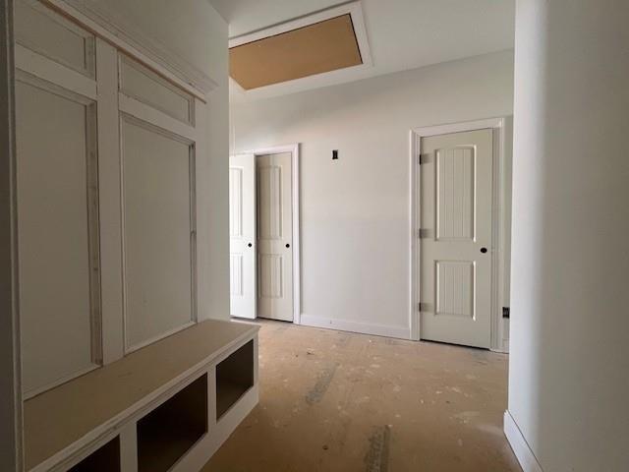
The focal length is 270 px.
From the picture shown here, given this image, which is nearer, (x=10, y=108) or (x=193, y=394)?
(x=10, y=108)

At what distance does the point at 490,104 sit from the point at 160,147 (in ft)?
8.35

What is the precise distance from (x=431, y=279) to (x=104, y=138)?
2.55 metres

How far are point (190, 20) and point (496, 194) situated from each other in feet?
8.45

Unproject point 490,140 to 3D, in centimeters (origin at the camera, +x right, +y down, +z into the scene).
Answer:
(150, -81, 230)

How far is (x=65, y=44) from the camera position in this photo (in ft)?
3.48

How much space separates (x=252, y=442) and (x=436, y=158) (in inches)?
98.5

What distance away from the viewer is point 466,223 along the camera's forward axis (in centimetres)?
240

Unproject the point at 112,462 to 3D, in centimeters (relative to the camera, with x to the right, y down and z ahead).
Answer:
(-65, 73, 88)

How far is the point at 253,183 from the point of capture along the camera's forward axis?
3.07 meters

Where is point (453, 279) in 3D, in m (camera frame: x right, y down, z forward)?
(1.26, 0.40, 2.45)

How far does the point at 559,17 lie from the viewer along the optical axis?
1.02m

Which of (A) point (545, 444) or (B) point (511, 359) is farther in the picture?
(B) point (511, 359)

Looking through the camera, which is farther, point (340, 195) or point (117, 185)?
point (340, 195)

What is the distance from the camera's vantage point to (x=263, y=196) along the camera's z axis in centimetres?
318

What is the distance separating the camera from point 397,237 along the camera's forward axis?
2598 mm

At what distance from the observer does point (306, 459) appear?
1.26 metres

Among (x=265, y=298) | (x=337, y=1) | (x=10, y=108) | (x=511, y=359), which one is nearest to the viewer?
(x=10, y=108)

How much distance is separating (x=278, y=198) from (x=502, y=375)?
2.56m

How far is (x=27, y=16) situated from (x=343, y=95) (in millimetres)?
2311

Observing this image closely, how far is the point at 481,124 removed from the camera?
2.30m

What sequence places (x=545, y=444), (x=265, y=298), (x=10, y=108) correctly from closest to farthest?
(x=10, y=108) < (x=545, y=444) < (x=265, y=298)

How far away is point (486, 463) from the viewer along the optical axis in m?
1.24
